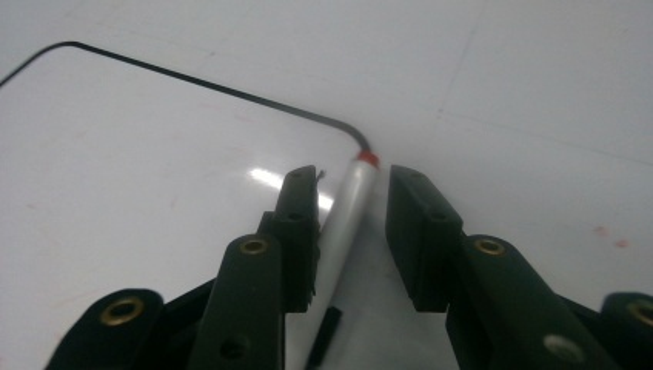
With the spot at pixel column 228, row 315 set to zero depth, the spot at pixel column 505, row 159 sits at 7 centimeters.
With the marker located at column 347, row 211 set to zero depth, the spot at pixel column 324, row 62 sits at 5 centimeters.
The z-distance from the camera to the spot at pixel column 116, row 182 is 14 centimeters.
The range from the camera to the spot at pixel column 396, row 88 is 15 centimeters.
The range from the camera to the spot at pixel column 398, row 116 is 14 centimeters.
The depth of the spot at pixel column 525, row 90 is 14 centimeters.
Measured in 3D, the distance from the marker located at column 347, row 211 to the spot at pixel column 228, row 315 is 6 centimeters.
